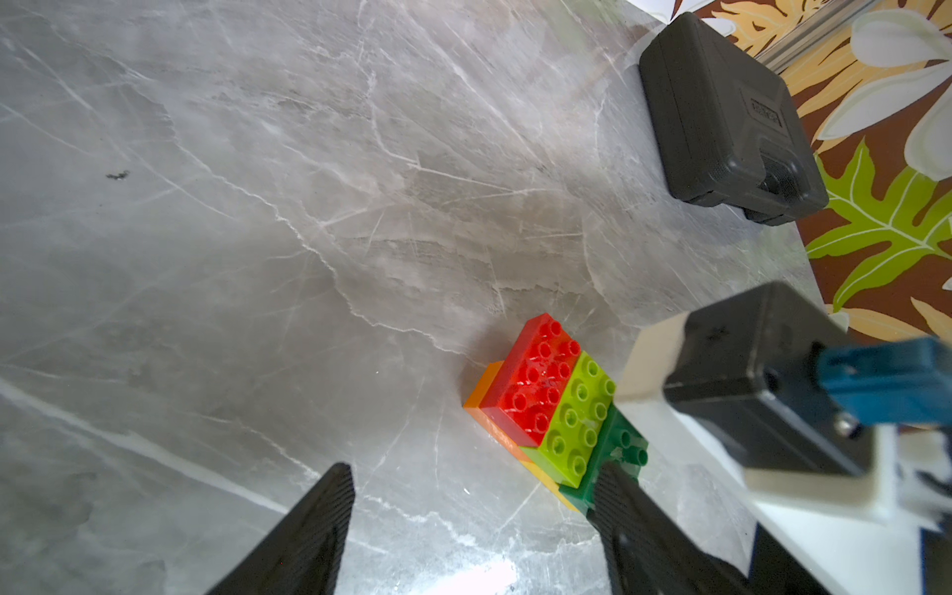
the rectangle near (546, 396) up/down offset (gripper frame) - down by 1.5 in
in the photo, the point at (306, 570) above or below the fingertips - below
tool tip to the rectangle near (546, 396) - 3.6 in
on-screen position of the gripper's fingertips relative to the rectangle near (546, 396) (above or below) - below
